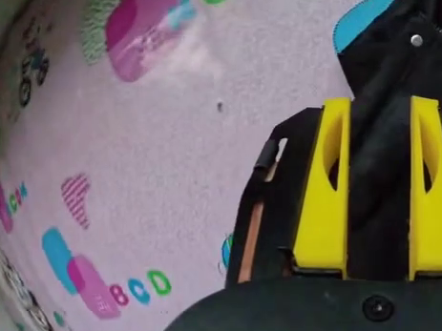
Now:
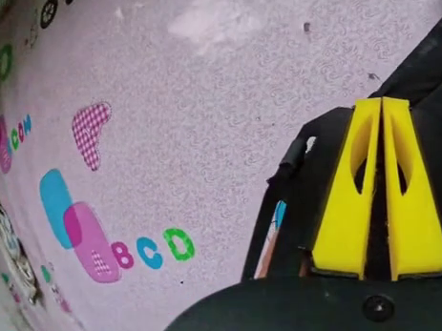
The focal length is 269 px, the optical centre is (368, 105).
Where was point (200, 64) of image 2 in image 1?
[149, 141]
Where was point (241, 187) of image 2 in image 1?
[193, 235]
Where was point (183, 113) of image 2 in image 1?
[143, 180]
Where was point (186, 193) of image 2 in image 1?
[156, 242]
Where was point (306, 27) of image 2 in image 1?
[219, 106]
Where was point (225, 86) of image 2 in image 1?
[169, 158]
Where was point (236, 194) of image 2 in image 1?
[191, 240]
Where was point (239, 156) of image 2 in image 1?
[188, 212]
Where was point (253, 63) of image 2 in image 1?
[186, 139]
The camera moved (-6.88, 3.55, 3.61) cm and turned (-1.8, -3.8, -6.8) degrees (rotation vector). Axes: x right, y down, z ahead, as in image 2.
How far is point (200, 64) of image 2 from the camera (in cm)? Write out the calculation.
Match in image 1: (149, 141)
Lens distortion: too large to triangulate
Estimated depth ≈ 18.2 cm
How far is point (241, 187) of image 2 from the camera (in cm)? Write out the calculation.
Match in image 1: (193, 235)
Lens distortion: too large to triangulate
Estimated depth ≈ 18.2 cm
